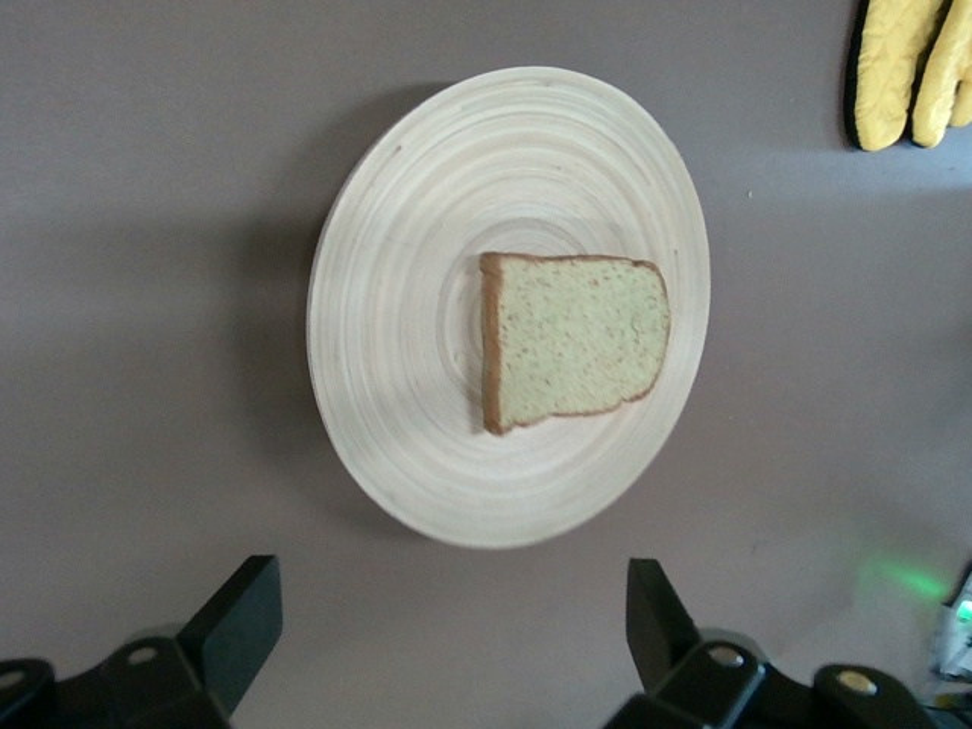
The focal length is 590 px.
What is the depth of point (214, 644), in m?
0.117
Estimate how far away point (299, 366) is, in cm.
34.1
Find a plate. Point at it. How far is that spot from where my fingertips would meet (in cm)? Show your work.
Where the fingertips would meet: pixel (453, 593), depth ≈ 16.4 cm
Plate: pixel (395, 350), depth ≈ 34.9 cm
Ahead = object depth - fingertip depth = 34.9 - 16.4 = 18.5 cm
Right of the fingertips ≈ -4.6 cm
Down from the fingertips ≈ -7.5 cm
Total distance = √(ahead² + right² + down²) = √(18.5² + (-4.6)² + (-7.5)²) = 20.5 cm
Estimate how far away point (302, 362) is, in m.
0.341
